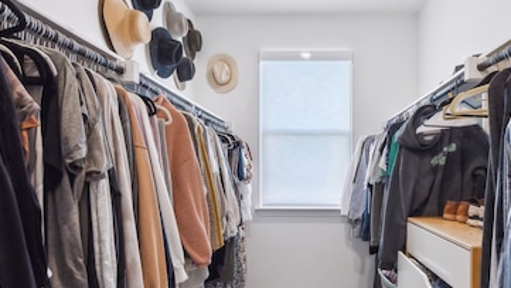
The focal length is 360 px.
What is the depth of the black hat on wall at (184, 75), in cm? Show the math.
Endpoints: (192, 59), (176, 86)
Real size ≈ 23.7 cm
Size in the image = √((192 - 176)² + (86 - 59)²) = 31 px
Distance = focal length · real size / size in the image = 360 · 23.7 / 31 = 275.2 cm
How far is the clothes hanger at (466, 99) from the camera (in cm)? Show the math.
Endpoints: (443, 110), (488, 110)
Real size ≈ 17.1 cm
Size in the image = 488 - 443 = 45 px
Distance = focal length · real size / size in the image = 360 · 17.1 / 45 = 136.8 cm
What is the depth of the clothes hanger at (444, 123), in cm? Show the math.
Endpoints: (420, 124), (487, 118)
Real size ≈ 34.9 cm
Size in the image = √((487 - 420)² + (124 - 118)²) = 67 px
Distance = focal length · real size / size in the image = 360 · 34.9 / 67 = 187.5 cm
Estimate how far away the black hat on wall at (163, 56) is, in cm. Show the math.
Endpoints: (164, 28), (164, 78)
Real size ≈ 31.4 cm
Size in the image = 78 - 28 = 50 px
Distance = focal length · real size / size in the image = 360 · 31.4 / 50 = 226.1 cm
